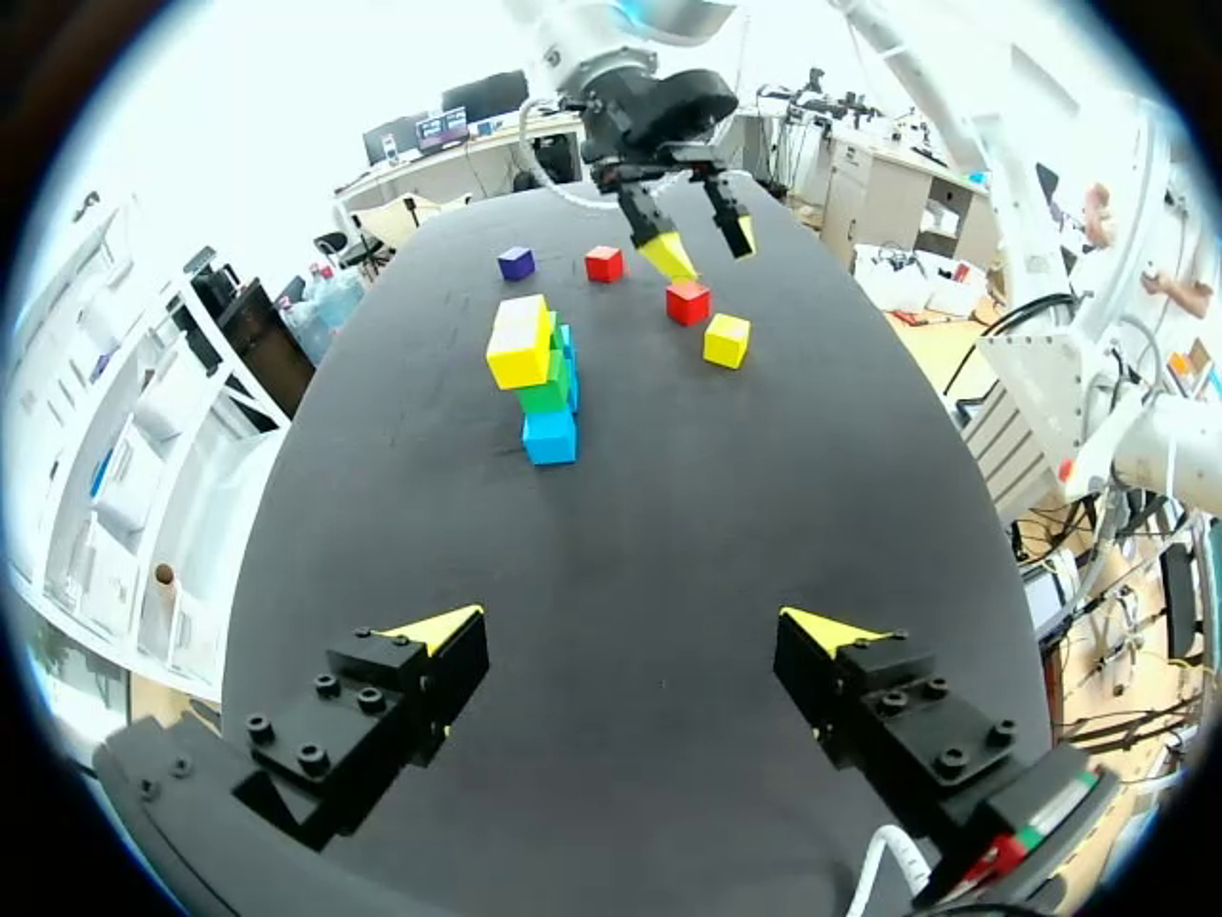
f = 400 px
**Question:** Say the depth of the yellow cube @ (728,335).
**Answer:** 30 centimeters

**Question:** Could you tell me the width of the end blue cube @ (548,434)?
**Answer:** 3 centimeters

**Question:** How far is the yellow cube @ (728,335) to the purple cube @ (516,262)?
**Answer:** 27 centimeters

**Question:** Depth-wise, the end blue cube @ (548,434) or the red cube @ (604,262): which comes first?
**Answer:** the end blue cube

